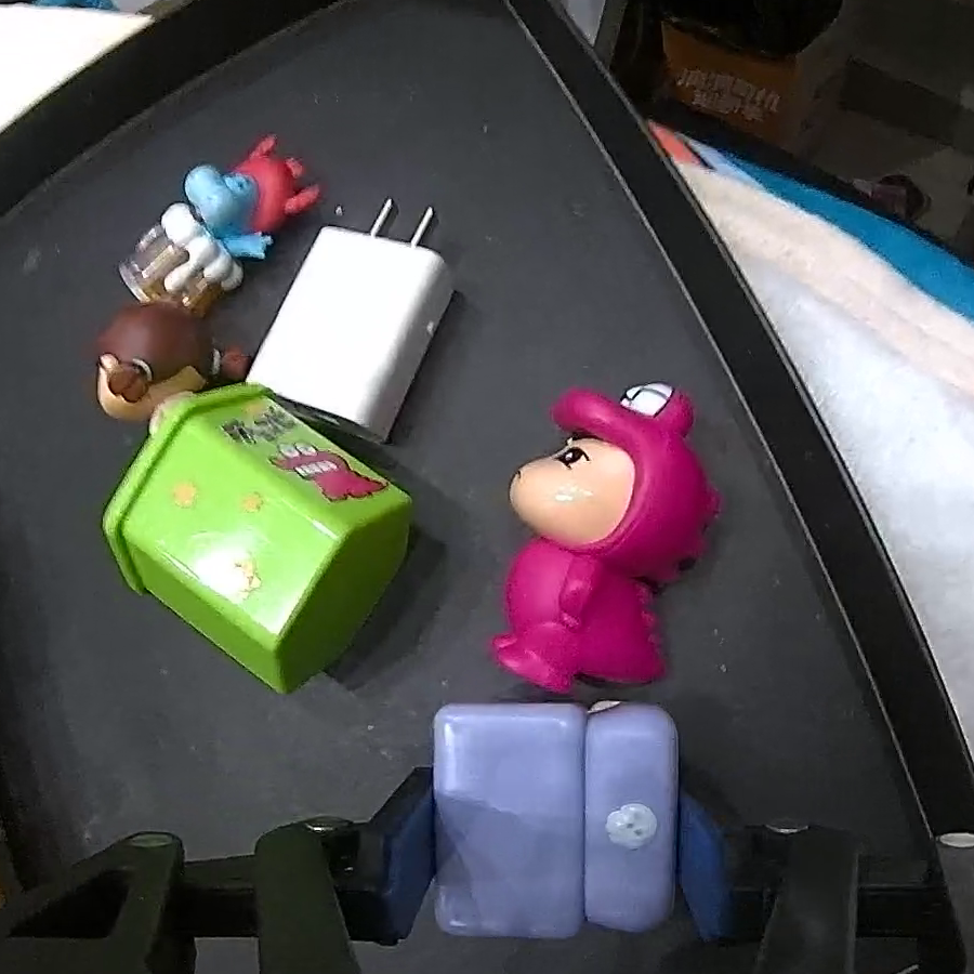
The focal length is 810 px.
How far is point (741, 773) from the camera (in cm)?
17.2
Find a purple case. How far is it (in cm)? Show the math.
Location: (509, 766)
Endpoints: (436, 820), (581, 821)
Size in pixels = √((581 - 436)² + (821 - 820)²) = 145 px
Actual size ≈ 2.3 cm
Depth = focal length × actual size / size in pixels = 810 × 2.3 / 145 = 12.8 cm
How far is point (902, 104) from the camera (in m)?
0.639
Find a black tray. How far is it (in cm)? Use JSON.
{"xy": [394, 43], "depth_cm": 20.5}
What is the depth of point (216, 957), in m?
0.180
